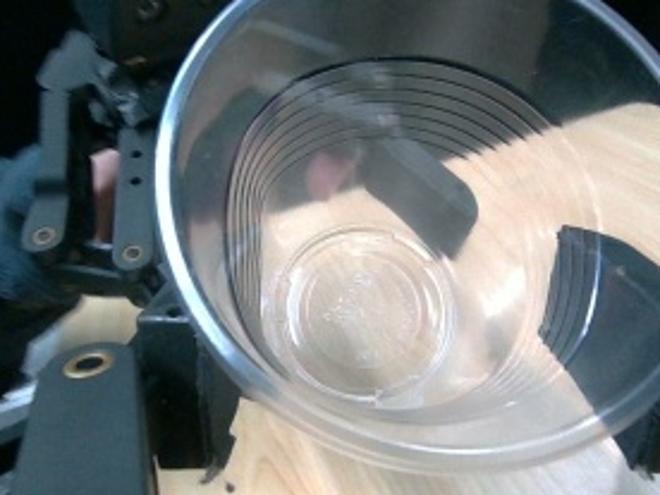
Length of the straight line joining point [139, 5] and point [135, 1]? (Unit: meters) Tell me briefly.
A straight line from point [139, 5] to point [135, 1] would be 0.002 m long.

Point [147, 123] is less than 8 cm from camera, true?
no

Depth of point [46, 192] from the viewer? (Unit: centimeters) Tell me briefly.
The distance between the lens and point [46, 192] is 15.2 cm.

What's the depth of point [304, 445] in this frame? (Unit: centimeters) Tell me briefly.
The distance between the lens and point [304, 445] is 27.3 cm.

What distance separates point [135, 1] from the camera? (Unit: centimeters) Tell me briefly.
From the viewpoint of this photo, point [135, 1] is 14.9 cm away.

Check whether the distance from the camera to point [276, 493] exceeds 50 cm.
no

